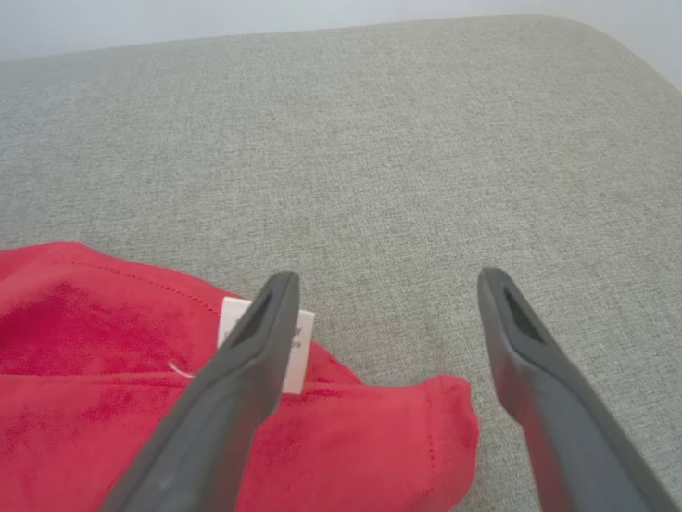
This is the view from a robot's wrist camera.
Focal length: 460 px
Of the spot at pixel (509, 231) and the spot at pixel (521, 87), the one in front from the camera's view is the spot at pixel (509, 231).
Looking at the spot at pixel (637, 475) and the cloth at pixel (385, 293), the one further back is the cloth at pixel (385, 293).
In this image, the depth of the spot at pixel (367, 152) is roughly 24.3 cm.
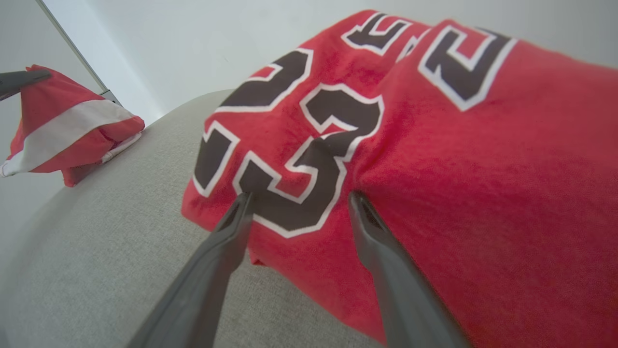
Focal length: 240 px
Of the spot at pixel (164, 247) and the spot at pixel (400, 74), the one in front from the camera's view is the spot at pixel (400, 74).
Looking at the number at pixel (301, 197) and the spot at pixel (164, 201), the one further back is the spot at pixel (164, 201).
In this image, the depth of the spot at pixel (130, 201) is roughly 25.4 cm.
